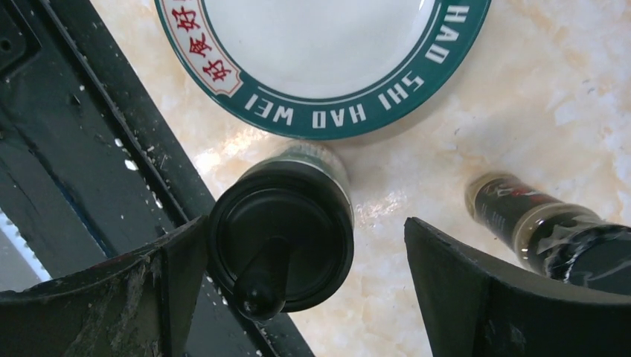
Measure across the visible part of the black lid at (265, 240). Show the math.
True size ~ 5.7 cm
Edge pixels: (210, 254), (350, 220)
Apparent size = sqrt((350 - 210)**2 + (254 - 220)**2) = 144 px
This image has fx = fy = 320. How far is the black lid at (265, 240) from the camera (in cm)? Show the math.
Distance = focal length * true size / apparent size = 320 * 5.7 / 144 = 12.7 cm
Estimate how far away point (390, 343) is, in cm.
26.1
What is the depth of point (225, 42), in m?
0.207
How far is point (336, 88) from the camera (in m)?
0.211
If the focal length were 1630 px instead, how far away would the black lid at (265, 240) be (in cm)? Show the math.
Distance = focal length * true size / apparent size = 1630 * 5.7 / 144 = 64.5 cm
